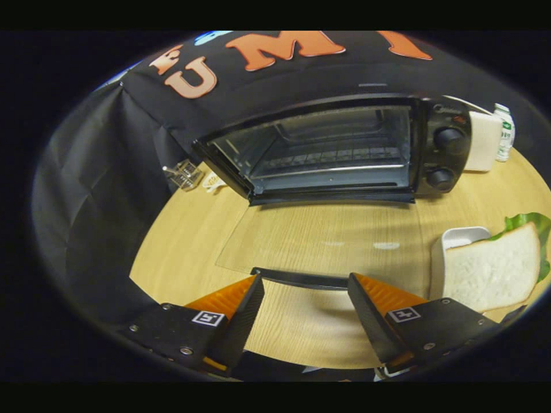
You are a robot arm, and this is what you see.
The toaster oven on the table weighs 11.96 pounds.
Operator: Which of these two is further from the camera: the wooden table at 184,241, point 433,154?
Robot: the wooden table at 184,241
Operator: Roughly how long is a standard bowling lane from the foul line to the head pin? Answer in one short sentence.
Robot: It is 60 feet, or about 18.3 metres, long.
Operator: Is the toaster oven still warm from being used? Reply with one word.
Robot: Unknown
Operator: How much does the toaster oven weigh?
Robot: The toaster oven weighs 11.96 pounds.
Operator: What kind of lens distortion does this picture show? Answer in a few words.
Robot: Strong fisheye curvature.
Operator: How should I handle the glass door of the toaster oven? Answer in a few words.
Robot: Gently, by its handle.
